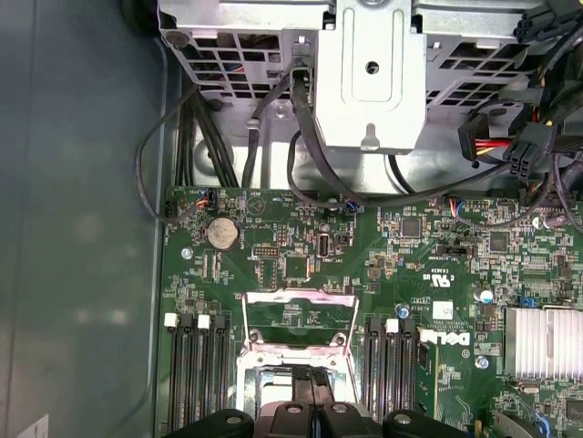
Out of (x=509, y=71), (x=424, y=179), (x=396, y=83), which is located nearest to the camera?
(x=396, y=83)

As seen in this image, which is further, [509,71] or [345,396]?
[345,396]

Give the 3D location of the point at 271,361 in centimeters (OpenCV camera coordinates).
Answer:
(-1.3, 8.8, 22.9)

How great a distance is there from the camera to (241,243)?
238 mm

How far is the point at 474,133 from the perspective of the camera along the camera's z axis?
7.76 inches

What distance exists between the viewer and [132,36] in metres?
0.190

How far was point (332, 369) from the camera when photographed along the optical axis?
0.748 feet

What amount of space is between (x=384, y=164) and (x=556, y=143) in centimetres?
10.0

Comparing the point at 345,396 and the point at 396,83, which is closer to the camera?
the point at 396,83

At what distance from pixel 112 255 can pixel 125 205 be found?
0.094ft

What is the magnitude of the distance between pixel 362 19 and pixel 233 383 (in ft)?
0.717

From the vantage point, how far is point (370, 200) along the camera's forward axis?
223 millimetres

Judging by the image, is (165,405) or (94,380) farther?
(165,405)

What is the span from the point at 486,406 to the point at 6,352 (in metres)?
0.259

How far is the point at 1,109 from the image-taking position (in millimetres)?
110

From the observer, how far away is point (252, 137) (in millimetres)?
254

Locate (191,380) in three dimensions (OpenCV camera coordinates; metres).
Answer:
(-0.065, 0.101, 0.231)

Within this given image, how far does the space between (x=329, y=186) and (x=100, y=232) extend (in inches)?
5.66

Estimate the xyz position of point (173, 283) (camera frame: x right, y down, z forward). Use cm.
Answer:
(-7.8, 3.9, 23.7)

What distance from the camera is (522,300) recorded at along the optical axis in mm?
230

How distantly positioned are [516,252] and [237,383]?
0.201 m

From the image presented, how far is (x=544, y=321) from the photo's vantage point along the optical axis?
0.224m

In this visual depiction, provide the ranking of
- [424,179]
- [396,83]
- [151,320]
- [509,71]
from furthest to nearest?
[424,179] > [151,320] > [509,71] > [396,83]
